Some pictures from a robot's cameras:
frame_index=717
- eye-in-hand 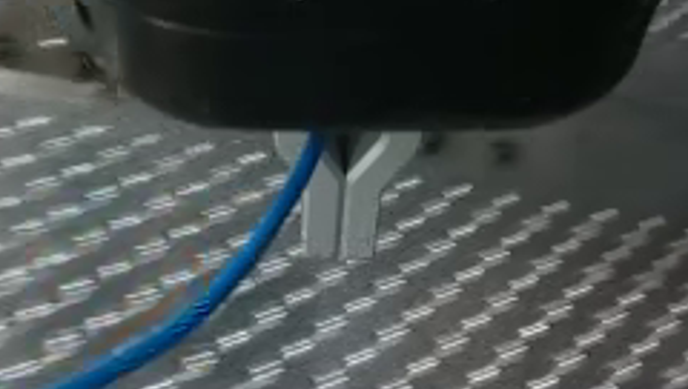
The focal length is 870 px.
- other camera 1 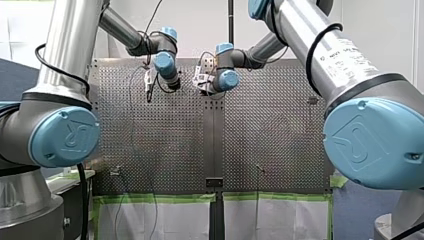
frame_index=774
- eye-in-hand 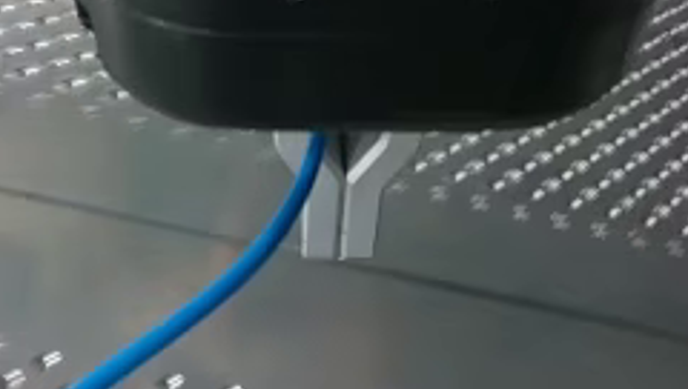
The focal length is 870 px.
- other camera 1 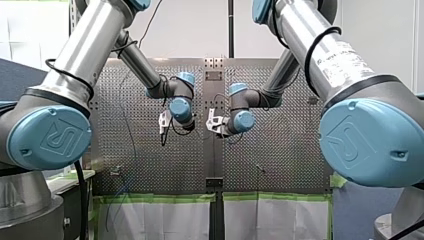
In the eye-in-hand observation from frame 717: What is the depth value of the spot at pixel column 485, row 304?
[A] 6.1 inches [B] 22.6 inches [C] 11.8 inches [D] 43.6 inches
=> C
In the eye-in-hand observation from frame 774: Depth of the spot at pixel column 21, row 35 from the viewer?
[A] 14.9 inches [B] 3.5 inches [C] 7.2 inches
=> A
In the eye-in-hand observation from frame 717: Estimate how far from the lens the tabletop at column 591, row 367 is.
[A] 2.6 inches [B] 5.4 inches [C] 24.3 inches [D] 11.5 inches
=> D
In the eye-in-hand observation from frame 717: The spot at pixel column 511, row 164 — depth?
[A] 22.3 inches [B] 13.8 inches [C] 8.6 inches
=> B
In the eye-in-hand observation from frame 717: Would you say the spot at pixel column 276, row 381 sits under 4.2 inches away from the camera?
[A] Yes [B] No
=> B
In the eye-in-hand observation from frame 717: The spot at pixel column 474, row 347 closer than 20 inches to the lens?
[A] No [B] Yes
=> B
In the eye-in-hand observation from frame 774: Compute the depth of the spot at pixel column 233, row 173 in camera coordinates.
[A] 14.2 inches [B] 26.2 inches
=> A
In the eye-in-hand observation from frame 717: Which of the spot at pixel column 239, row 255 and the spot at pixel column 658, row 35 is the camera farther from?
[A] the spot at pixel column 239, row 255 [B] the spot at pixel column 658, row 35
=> B
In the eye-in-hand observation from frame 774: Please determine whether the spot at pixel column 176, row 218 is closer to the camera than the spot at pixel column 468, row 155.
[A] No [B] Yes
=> B
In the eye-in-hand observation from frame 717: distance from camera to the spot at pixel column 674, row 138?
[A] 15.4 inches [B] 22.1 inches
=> A
